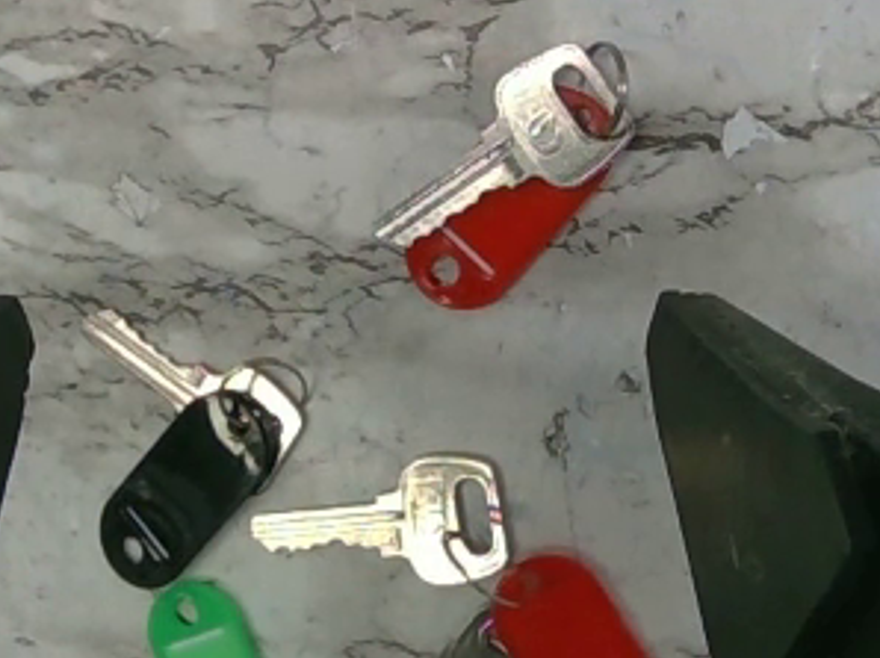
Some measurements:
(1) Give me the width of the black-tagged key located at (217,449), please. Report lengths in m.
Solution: About 0.022 m.
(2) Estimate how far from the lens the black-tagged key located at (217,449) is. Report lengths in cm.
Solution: 23.4 cm, roughly.
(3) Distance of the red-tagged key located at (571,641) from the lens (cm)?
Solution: Roughly 21.5 cm from the viewpoint.
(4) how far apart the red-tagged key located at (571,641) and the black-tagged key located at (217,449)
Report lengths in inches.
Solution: Estimated: 3.1 in.
